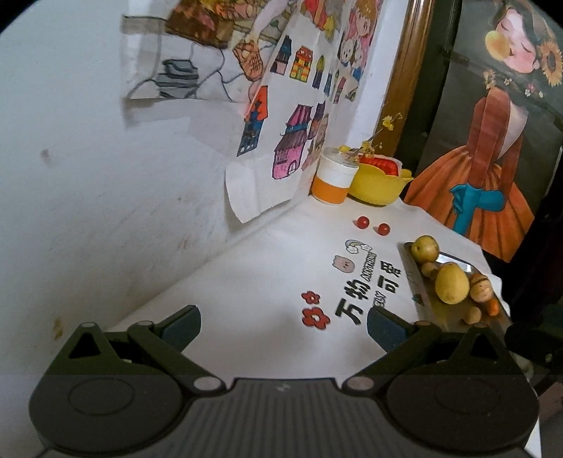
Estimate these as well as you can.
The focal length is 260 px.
What's the camera's distance to the point at (307, 221)?
Answer: 45.2 centimeters
What's the camera's distance to the point at (460, 77)?
Answer: 64.0 centimeters
What's the camera's distance to the point at (265, 124)?
Answer: 27.6 centimeters
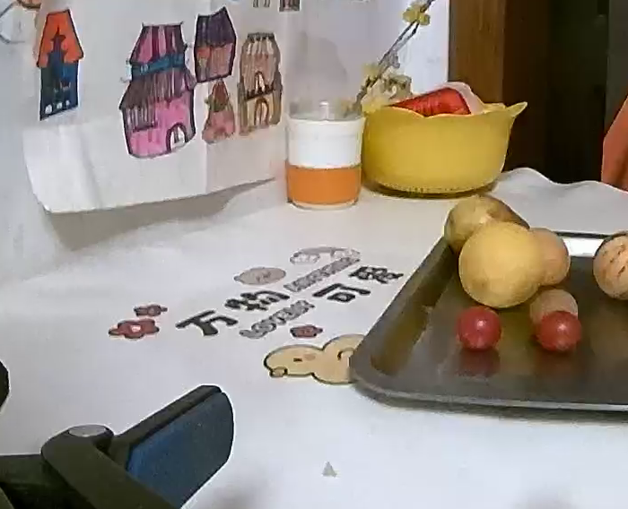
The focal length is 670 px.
What's the camera's distance to the point at (451, 343)?
Answer: 37.7 centimeters
What's the camera's distance to the point at (108, 488)?
Answer: 7.7 centimeters
What's the camera's distance to the point at (471, 56)?
Answer: 85.7 centimeters
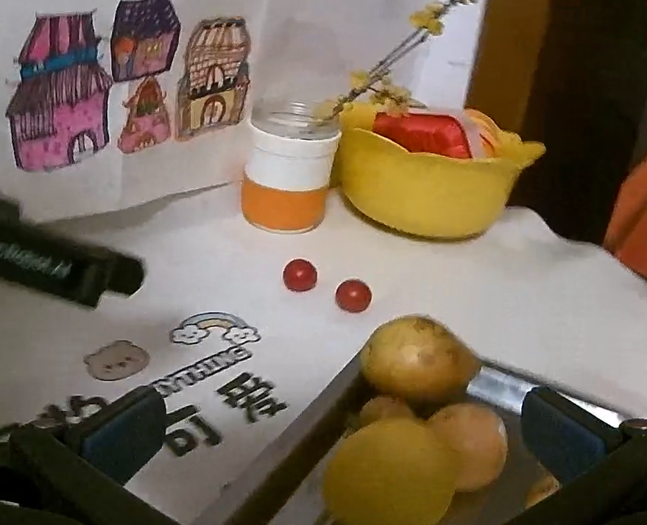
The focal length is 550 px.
What's the camera's distance to the point at (274, 239)?
Answer: 48.4 centimeters
What's the camera's distance to the point at (288, 263)?
Answer: 41.7 centimeters
What's the camera's distance to the point at (26, 474)?
Answer: 7.2 centimeters
